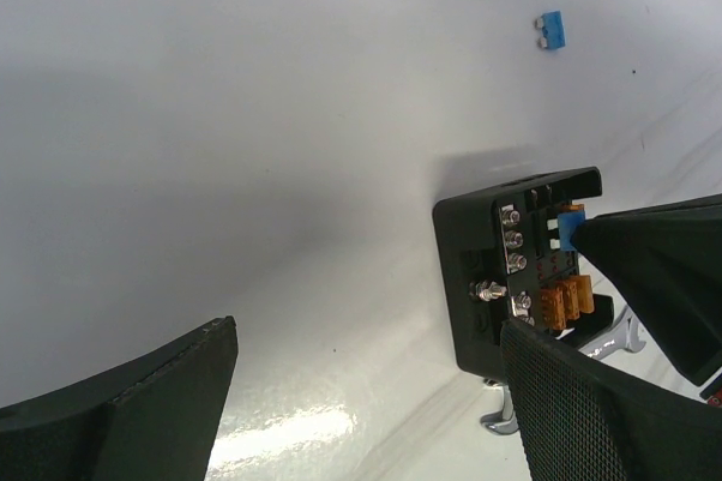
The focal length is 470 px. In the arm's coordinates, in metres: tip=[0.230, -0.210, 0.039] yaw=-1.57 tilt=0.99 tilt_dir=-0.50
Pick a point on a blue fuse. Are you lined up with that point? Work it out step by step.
Blue fuse: pixel (551, 22)
Spot straight below the gripper: (300, 311)
Offset right in the picture ≈ 0.150 m
Offset up in the picture ≈ 0.145 m
Picture right, in the arm's axes = (cos(yaw), sin(yaw)) = (cos(-1.57), sin(-1.57)) = (0.001, -1.000)
Picture up, in the arm's axes = (-sin(yaw), cos(yaw)) = (1.000, 0.001)
Move = offset right × picture right + offset up × picture up = 0.150 × (0.001, -1.000) + 0.145 × (1.000, 0.001) = (0.145, -0.150) m
New position = tip + move = (0.230, -0.210) + (0.145, -0.150) = (0.375, -0.360) m
Distance to move = √(0.145² + (-0.150)²) = 0.209 m
Lined up (within 0.02 m)? 0.209 ≥ 0.02, so no
